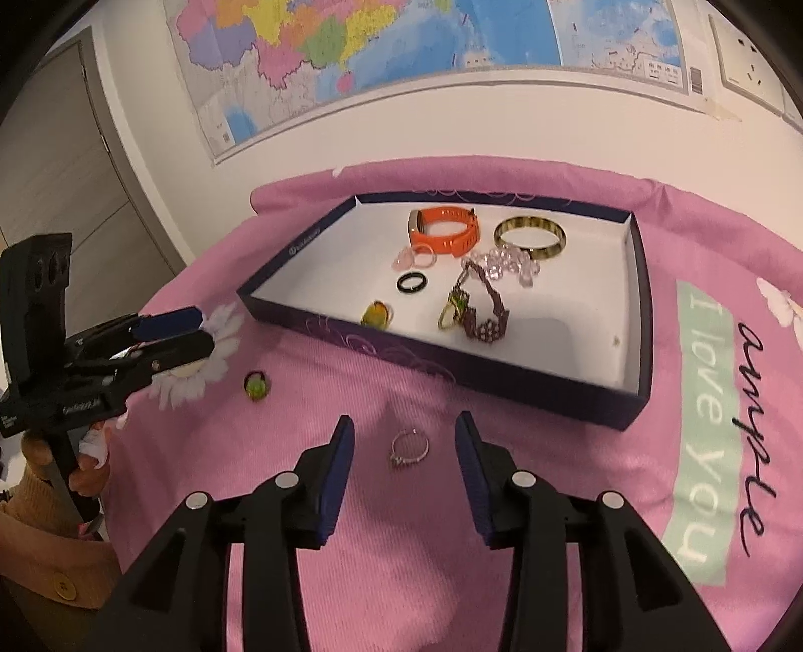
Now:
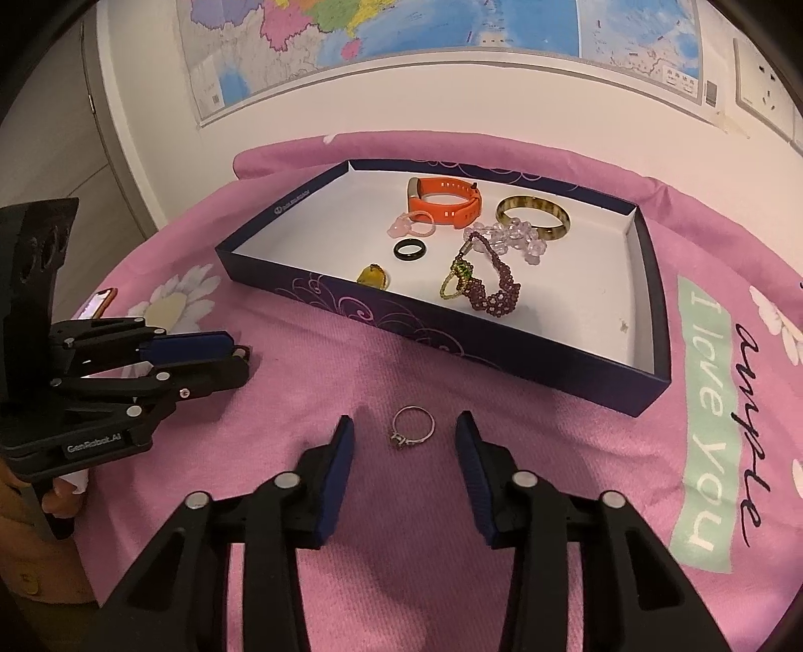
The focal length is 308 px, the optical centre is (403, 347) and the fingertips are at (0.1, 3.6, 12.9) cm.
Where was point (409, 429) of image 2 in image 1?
[406, 450]
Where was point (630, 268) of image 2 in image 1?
[626, 279]
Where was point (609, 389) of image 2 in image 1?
[592, 408]
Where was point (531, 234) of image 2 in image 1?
[522, 258]
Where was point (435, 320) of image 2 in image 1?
[431, 352]
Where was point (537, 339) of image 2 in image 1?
[521, 368]
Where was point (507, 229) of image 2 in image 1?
[501, 254]
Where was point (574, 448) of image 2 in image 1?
[559, 464]
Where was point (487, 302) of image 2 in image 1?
[477, 331]
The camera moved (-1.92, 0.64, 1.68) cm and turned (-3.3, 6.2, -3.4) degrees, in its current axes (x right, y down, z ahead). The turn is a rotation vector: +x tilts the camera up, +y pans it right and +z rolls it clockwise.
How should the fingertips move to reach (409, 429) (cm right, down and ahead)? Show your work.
In image 1: (406, 450)
Lens distortion: small
Without the rotation = (406, 450) rotated by (3.3, -6.2, 3.4) degrees = (367, 430)
Shift in x = 367 − 409 = -42 px
Pixels from centre = 367 − 403 = -36 px
Depth = (focal length × move right − pixels from centre × move ahead) / shift = (308 × (-1.92) − (-36) × 1.68) / (-42) = (-591.36 − (-60.48)) / (-42) = -530.88 / (-42) = 12.6 cm
Right of the camera = (x − centre x) × depth / focal length = (409 − 403) × 12.6 / 308 = 0.2 cm
Down from the camera = (y − centre y) × depth / focal length = (429 − 347) × 12.6 / 308 = 3.4 cm
Offset = (right, down, depth) − fingertips = (0.2, 3.4, 12.6) − (0.1, 3.6, 12.9) = (0.1, -0.2, -0.3) cm
Between the fingers? yes
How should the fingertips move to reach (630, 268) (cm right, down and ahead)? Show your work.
In image 1: (626, 279)
Lens distortion: too large to triangulate
Depth ≈ 17.6 cm
Right of the camera ≈ 16.7 cm
Down from the camera ≈ -5.8 cm
Offset = (right, down, depth) − fingertips = (16.7, -5.8, 17.6) − (0.1, 3.6, 12.9) = (16.6, -9.4, 4.7) cm
Between the fingers? no
